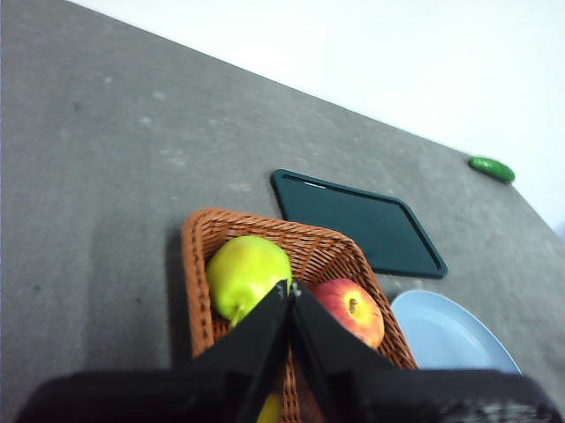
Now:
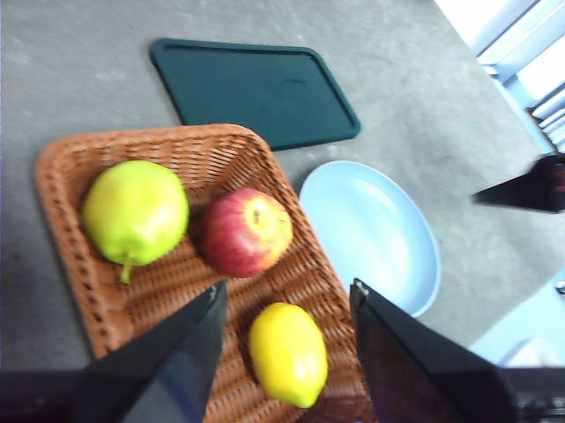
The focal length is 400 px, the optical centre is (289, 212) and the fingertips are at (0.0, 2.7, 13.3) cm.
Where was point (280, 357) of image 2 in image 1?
out of view
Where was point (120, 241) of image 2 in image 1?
[235, 291]
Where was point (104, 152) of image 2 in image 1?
[232, 228]
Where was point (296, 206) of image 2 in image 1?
[387, 311]
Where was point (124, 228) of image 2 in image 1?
[242, 281]
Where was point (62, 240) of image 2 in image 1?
[192, 280]
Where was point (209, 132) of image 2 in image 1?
[315, 232]
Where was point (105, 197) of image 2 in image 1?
[232, 254]
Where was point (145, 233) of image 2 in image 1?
[257, 290]
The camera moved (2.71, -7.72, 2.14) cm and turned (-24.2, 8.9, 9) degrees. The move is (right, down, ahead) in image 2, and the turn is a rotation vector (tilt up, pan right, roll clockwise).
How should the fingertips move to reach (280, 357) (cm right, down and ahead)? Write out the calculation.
Match in image 1: out of view, so can't triangulate
Depth ≈ 29.6 cm
Right of the camera = (x - centre x) · depth / focal length = (280 - 289) · 29.6 / 400 = -0.7 cm
Down from the camera = (y - centre y) · depth / focal length = (357 - 212) · 29.6 / 400 = 10.7 cm
Offset = (right, down, depth) - fingertips = (-0.7, 10.7, 29.6) - (0.0, 2.7, 13.3) = (-0.7, 8.0, 16.3) cm
Between the fingers? no
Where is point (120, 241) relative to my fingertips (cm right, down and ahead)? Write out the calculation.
Match in image 1: (235, 291)
Lens distortion: small
With the camera's turn undone = (235, 291) rotated by (24.2, -8.9, -9) degrees = (169, 133)
Parallax in y = 133 - 241 = -108 px
Pixels from centre = 133 - 212 = -79 px
Depth = (focal length · move down - pixels from centre · move ahead) / parallax = (400 · (-7.72) - (-79) · 2.14) / (-108) = (-3088 - (-169.06)) / (-108) = -2918.94 / (-108) = 27.0 cm
Right of the camera = (x - centre x) · depth / focal length = (120 - 289) · 27.0 / 400 = -11.4 cm
Down from the camera = (y - centre y) · depth / focal length = (241 - 212) · 27.0 / 400 = 2.0 cm
Offset = (right, down, depth) - fingertips = (-11.4, 2.0, 27.0) - (0.0, 2.7, 13.3) = (-11.4, -0.7, 13.7) cm
Between the fingers? no
